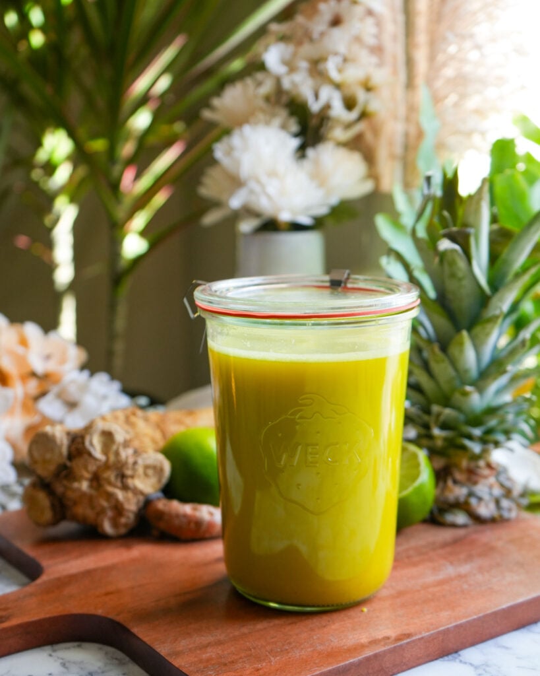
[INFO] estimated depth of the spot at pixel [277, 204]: 0.830 meters
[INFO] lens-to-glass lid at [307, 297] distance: 0.614 meters
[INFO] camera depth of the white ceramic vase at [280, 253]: 0.863 meters
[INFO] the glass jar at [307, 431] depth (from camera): 0.552 meters
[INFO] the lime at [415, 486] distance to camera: 0.653 meters
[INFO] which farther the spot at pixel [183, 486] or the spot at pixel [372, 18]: The spot at pixel [372, 18]
